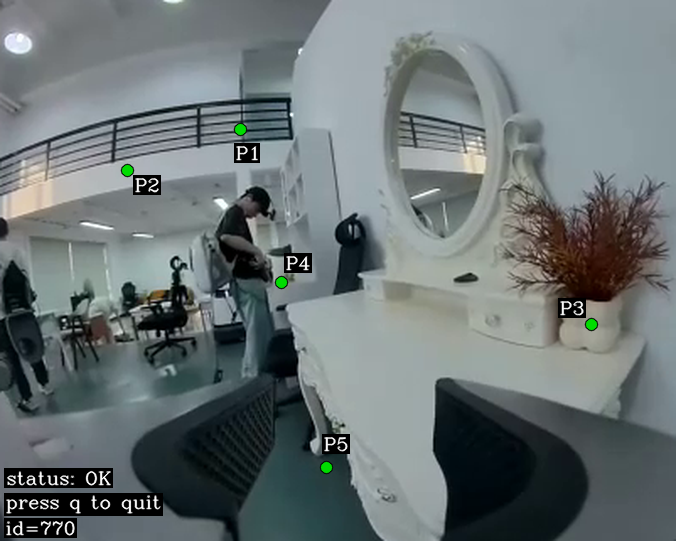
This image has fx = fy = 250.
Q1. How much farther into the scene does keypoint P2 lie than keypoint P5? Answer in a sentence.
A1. The range offset of keypoint P2 beyond keypoint P5 is 7.2 feet.

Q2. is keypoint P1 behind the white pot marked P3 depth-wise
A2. yes

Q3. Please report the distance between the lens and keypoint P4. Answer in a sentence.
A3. The estimated depth of keypoint P4 from the camera is 6.4 feet.

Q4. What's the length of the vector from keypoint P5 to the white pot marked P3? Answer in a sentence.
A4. The vector from keypoint P5 to the white pot marked P3 has a length of 3.9 feet.

